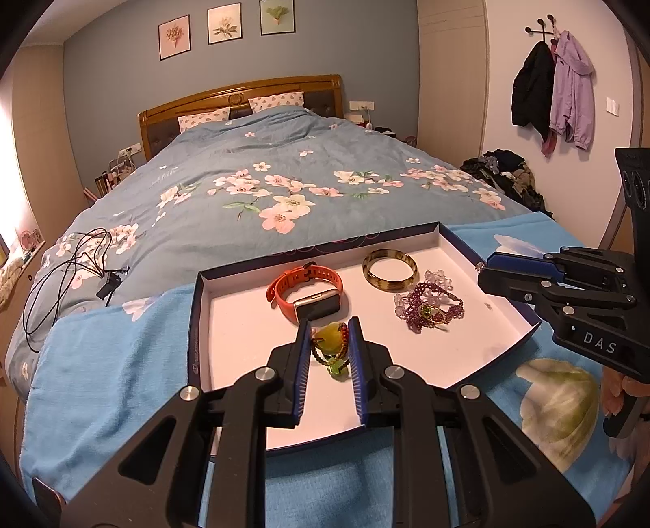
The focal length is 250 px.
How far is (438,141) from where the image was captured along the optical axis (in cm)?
202.3

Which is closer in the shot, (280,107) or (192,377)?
(192,377)

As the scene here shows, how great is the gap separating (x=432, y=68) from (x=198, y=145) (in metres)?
2.148

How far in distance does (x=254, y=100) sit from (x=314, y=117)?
52.8cm

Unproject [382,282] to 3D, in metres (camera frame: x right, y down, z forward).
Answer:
(0.055, 0.021, 0.251)

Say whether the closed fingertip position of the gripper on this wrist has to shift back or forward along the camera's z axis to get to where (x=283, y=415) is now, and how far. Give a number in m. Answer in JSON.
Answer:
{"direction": "back", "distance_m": 0.065}

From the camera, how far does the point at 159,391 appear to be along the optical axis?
15.9 centimetres

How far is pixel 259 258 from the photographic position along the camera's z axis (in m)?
0.256

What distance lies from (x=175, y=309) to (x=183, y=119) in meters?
2.015

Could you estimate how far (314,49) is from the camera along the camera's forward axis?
1577 mm

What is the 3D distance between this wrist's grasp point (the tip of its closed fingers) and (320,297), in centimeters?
8.6

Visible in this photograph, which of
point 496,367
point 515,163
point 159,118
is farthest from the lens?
point 159,118

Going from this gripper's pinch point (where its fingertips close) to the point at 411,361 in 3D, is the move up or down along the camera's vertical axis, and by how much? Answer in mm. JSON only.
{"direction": "down", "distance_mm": 48}

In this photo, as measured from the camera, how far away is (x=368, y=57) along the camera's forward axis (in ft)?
5.622

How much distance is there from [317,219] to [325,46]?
2.094 m

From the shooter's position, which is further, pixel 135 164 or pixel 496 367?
pixel 135 164

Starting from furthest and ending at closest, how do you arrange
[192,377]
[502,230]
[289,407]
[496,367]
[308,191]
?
1. [308,191]
2. [502,230]
3. [496,367]
4. [192,377]
5. [289,407]

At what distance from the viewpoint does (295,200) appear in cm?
55.2

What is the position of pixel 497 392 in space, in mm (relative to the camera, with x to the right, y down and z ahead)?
(143, 110, 153)

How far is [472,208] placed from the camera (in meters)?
0.583

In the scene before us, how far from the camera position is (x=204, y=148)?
3.903ft

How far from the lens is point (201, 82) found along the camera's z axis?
149.7 centimetres

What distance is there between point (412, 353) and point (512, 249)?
25.2 centimetres

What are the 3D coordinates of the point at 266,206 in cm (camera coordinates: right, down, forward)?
(-13.1, -12.0, 51.6)

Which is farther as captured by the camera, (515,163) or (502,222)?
(515,163)

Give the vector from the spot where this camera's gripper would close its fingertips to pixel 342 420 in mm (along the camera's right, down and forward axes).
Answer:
(10, 79, 23)

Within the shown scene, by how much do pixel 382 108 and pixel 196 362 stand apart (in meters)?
2.557
